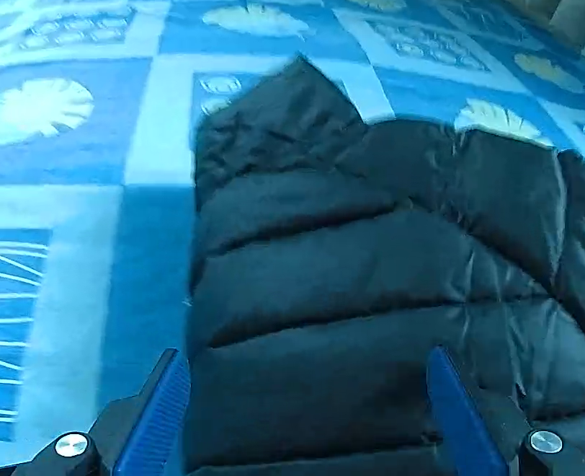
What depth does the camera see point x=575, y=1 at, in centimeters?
67.0 cm
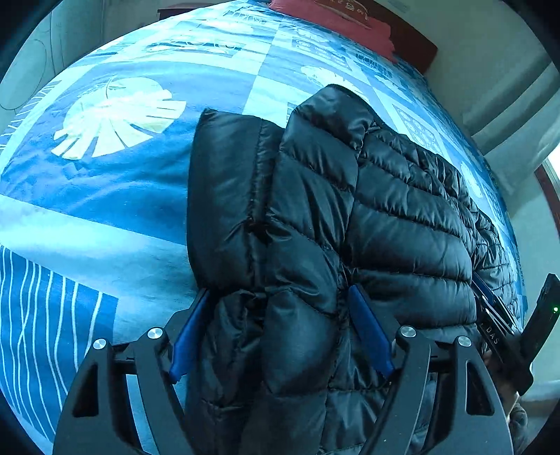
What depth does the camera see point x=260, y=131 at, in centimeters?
11.8 cm
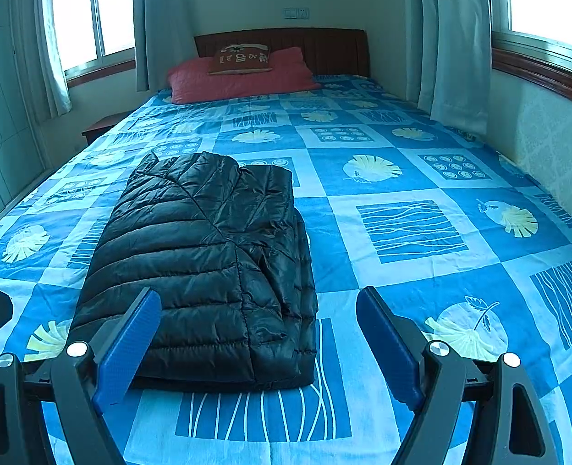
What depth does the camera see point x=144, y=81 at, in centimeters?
156.1 cm
